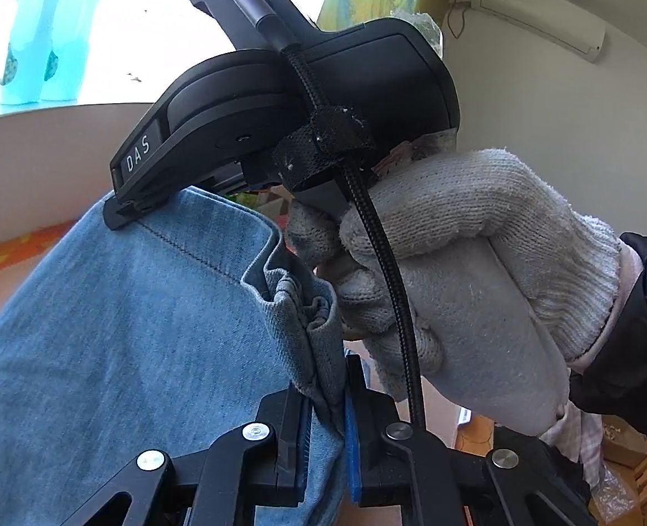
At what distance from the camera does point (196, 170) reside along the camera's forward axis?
111mm

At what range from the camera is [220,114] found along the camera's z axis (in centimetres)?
8.0

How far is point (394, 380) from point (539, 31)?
2240 millimetres

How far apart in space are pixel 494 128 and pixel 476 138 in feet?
0.42

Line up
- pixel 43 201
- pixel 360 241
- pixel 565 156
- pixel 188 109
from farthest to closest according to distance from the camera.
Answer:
pixel 565 156, pixel 43 201, pixel 360 241, pixel 188 109

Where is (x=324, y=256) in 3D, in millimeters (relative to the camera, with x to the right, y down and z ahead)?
(0, -2, 125)

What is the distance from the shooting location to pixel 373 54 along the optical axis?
0.08 metres

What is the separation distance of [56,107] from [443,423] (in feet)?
2.06

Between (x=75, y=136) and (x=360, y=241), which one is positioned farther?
(x=75, y=136)

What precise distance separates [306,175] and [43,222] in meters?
0.53

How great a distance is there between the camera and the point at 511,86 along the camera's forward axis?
61.86 inches

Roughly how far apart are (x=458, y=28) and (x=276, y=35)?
2197 mm

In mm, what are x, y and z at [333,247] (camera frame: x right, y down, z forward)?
(4, -5, 124)

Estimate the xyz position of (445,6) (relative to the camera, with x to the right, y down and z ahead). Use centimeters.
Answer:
(71.8, -153.2, 152.3)

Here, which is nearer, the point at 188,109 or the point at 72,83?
the point at 188,109

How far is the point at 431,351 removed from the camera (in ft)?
0.37

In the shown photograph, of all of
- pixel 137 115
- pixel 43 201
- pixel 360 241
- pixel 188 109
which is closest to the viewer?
pixel 188 109

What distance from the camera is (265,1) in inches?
3.44

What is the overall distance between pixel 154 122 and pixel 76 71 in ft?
1.72

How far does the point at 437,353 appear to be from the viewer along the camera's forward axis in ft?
0.38

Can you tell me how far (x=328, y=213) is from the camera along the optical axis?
0.399ft

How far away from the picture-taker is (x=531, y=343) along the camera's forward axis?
4.23 inches
